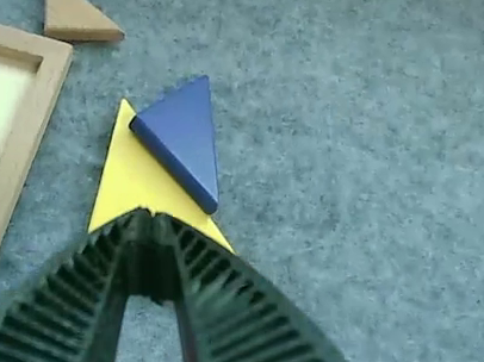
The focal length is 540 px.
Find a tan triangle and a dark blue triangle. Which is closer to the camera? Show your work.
Tan triangle: at (74, 14), depth: about 23.4 cm
Dark blue triangle: at (184, 137), depth: about 21.3 cm
Depths: 21.3 < 23.4
Closer to the camera: dark blue triangle
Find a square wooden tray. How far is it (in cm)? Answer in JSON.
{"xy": [20, 143], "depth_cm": 20.4}
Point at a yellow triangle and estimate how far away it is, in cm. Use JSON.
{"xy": [135, 181], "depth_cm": 20.8}
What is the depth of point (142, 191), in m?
0.207
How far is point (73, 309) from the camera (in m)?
0.091
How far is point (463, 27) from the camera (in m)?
0.292
